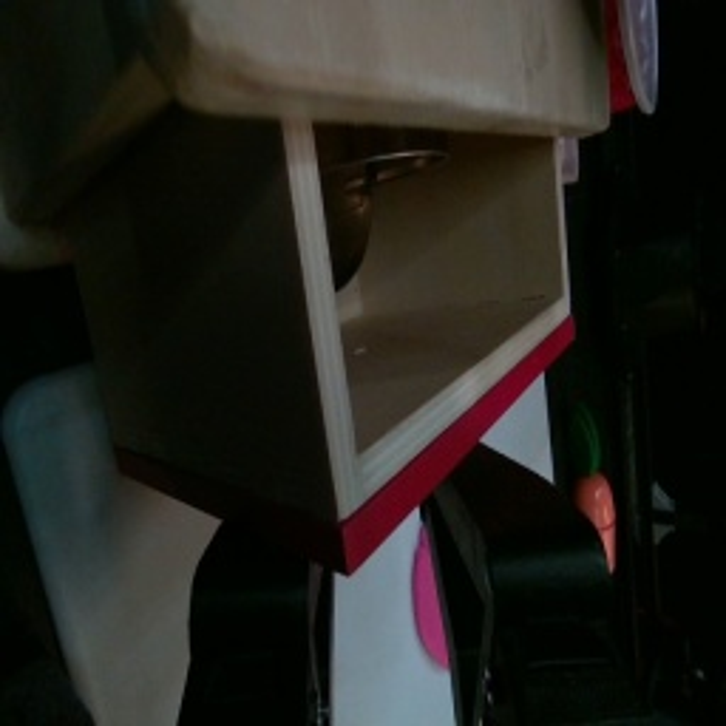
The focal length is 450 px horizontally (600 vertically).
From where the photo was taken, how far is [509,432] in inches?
10.33

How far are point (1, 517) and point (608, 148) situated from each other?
479mm

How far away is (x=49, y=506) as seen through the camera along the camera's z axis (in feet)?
0.317

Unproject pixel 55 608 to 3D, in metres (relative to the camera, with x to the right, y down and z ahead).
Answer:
(-0.069, 0.041, 0.098)

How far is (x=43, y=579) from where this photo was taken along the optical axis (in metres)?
0.097

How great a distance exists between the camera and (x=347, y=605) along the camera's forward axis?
0.163 m

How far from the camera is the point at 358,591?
0.166 meters

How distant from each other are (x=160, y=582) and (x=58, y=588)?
2.3 centimetres

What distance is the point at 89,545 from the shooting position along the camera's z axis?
0.102m

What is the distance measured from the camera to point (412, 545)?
19.1 cm

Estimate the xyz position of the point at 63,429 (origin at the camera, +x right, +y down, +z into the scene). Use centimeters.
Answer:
(-6.7, 1.1, 9.8)

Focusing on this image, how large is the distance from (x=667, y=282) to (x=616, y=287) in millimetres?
39

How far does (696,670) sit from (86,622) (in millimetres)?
675

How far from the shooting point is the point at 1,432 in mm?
92

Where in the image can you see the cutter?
(350, 222)
